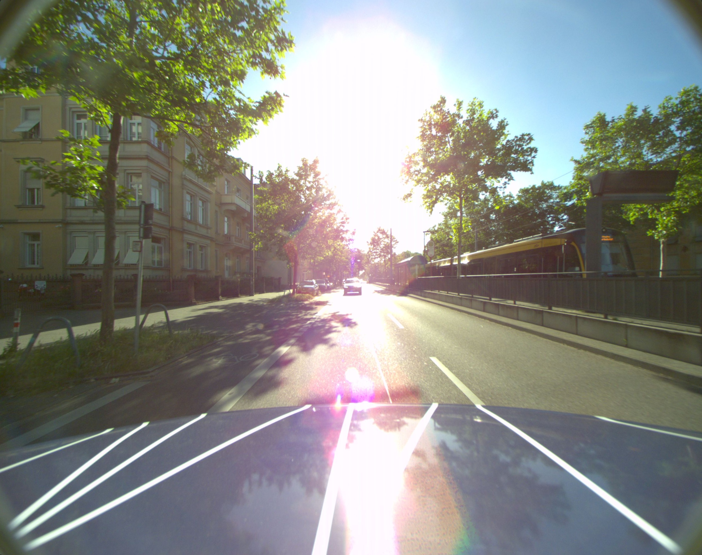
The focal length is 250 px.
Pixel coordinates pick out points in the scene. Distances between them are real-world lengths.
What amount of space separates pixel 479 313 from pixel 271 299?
51.0 ft

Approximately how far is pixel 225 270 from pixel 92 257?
10.8 meters

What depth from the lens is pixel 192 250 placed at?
2010cm

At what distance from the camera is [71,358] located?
4.20 meters

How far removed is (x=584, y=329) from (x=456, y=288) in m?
7.13

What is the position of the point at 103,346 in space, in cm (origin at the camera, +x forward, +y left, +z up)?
(479, 485, -128)

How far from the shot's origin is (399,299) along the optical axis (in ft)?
67.8

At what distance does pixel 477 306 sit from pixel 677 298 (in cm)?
615

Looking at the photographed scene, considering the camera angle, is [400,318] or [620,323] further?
[400,318]

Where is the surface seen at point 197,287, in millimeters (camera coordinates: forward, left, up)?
(16137, 10176, -442)

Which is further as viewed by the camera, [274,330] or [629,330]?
[274,330]

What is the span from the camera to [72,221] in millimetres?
15745

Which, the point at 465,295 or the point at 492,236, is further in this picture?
the point at 492,236

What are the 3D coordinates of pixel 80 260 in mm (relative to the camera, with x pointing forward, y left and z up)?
(15687, 17336, 1251)

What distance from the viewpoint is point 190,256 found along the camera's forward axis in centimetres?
2014

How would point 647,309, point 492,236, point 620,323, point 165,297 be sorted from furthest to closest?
point 492,236, point 165,297, point 620,323, point 647,309

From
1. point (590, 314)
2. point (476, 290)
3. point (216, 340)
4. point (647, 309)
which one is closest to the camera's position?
point (647, 309)

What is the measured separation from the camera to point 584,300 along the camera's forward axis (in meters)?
5.51

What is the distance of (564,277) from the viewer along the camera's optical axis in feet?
35.5

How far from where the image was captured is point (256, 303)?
1708 centimetres

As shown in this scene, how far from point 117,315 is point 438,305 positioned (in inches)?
642

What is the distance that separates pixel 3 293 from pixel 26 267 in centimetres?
855

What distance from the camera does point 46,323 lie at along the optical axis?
31.8ft
